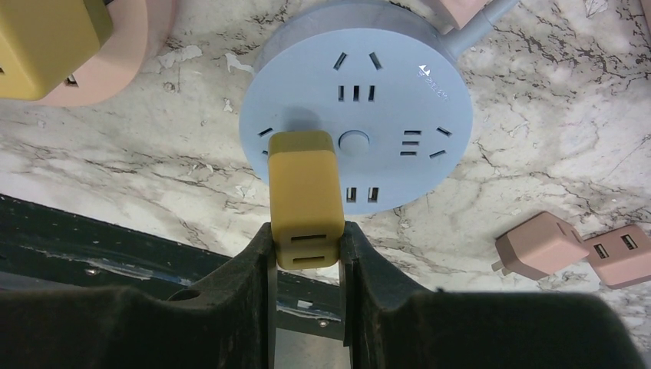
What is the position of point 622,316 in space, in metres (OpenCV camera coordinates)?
(0.333, 0.146, 0.371)

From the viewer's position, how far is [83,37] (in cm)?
10.4

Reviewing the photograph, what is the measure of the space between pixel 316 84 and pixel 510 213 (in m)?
0.183

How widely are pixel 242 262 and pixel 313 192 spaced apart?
3.8 cm

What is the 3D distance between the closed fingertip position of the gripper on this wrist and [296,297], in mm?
223

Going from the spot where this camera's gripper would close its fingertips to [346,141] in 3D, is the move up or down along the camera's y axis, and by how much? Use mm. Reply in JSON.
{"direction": "up", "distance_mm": 39}

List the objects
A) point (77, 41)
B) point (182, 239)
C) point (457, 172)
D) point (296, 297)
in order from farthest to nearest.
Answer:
point (296, 297)
point (182, 239)
point (457, 172)
point (77, 41)

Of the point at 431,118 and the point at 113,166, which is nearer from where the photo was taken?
the point at 431,118

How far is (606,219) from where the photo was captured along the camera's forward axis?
24.3cm

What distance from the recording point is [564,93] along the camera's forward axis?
0.168 metres

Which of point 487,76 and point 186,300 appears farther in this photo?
point 487,76

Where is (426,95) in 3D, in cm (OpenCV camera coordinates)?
(4.1, -3.8, 13.8)

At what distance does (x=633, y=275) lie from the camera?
249 millimetres

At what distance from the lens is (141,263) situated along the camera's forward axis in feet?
0.983

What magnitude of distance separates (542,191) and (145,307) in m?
0.249

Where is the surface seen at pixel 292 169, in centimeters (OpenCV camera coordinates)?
(-1.3, -0.7, 12.7)

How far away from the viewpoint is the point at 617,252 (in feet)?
0.798

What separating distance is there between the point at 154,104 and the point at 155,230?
124mm

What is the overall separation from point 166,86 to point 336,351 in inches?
16.39

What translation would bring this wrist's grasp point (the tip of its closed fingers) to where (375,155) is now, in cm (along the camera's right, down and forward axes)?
(3.0, -3.3, 1.4)

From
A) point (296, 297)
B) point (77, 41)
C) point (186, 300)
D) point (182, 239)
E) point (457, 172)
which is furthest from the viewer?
point (296, 297)

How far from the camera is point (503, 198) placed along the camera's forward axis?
22.9cm

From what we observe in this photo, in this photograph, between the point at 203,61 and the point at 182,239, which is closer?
the point at 203,61

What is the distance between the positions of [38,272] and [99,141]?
20.9cm

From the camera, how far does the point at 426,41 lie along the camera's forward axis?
0.125 m

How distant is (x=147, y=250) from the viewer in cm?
28.6

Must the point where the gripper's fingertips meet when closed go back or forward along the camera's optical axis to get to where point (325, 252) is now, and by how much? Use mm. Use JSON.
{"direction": "back", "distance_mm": 22}
